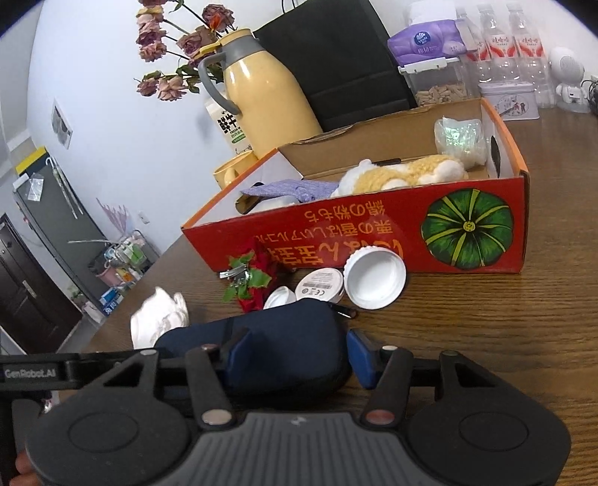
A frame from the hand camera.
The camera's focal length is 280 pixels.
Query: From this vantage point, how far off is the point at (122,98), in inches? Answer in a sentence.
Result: The point at (122,98) appears at a camera distance of 34.1 in.
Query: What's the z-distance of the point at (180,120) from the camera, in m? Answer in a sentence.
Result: In camera coordinates, the point at (180,120) has a depth of 0.848 m.
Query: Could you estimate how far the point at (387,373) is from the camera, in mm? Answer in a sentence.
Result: From the viewpoint of this photo, the point at (387,373) is 76 mm away.
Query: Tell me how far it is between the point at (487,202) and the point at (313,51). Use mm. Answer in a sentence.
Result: Between the point at (487,202) and the point at (313,51), the distance is 506 mm.
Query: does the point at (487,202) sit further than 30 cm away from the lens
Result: nope
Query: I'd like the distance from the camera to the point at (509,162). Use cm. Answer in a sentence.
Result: The point at (509,162) lies at roughly 13.1 cm from the camera.
